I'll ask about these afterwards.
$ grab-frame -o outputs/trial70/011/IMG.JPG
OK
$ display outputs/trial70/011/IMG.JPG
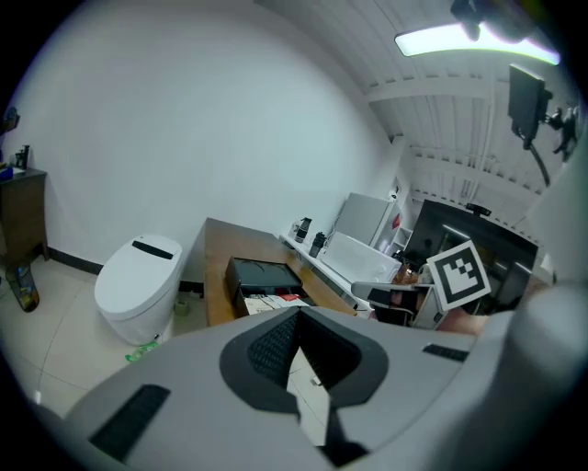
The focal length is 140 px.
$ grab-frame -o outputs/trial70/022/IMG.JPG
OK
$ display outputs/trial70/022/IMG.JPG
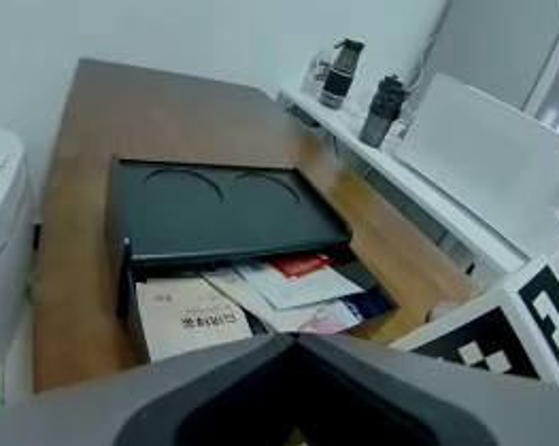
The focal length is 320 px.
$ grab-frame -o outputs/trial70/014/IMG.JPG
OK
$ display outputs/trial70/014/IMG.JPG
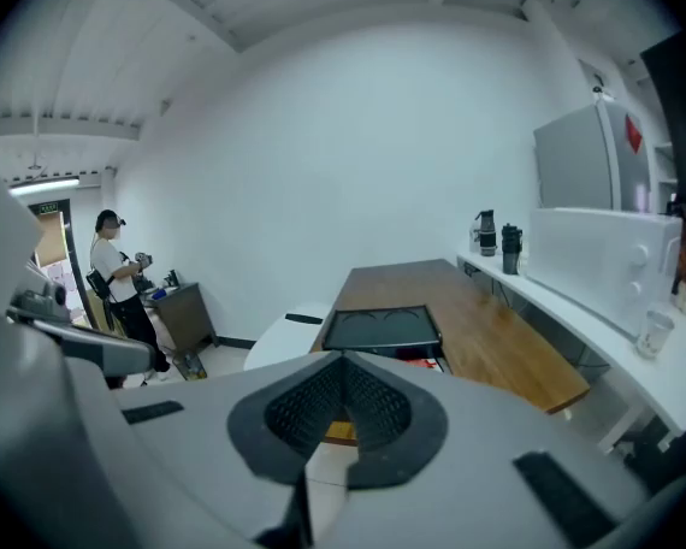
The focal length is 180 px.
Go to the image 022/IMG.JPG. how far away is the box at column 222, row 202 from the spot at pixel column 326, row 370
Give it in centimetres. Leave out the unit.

26.1

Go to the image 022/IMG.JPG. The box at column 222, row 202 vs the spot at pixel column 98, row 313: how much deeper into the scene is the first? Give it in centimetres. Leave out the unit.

7.0

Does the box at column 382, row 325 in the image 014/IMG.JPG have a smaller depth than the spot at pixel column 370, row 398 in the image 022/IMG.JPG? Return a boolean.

False

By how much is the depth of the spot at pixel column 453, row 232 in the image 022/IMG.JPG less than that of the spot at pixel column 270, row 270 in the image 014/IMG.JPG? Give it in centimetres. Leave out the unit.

70.7

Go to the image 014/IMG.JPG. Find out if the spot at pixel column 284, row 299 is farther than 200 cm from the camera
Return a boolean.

False

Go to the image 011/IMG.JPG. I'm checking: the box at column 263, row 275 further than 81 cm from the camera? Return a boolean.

False

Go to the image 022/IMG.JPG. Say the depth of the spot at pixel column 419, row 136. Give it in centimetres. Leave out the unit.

73.7

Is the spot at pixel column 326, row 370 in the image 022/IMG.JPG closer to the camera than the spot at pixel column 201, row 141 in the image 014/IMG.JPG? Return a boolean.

True

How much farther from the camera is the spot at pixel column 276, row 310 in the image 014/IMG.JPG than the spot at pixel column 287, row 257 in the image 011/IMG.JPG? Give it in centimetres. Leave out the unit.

51.5

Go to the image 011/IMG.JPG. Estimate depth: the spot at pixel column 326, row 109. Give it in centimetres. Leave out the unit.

106.1

